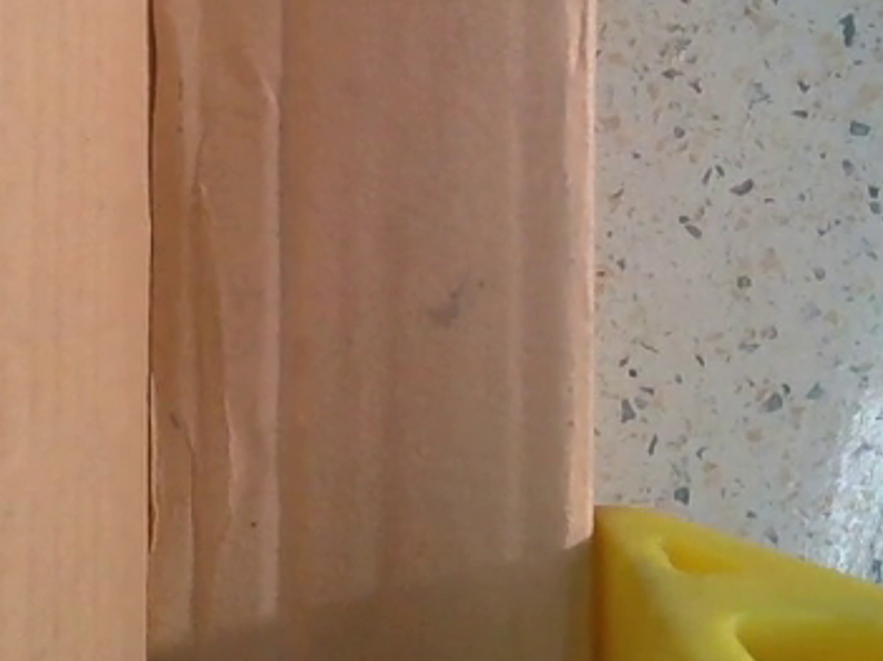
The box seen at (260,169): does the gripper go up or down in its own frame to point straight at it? Up
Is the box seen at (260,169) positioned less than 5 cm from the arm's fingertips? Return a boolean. True
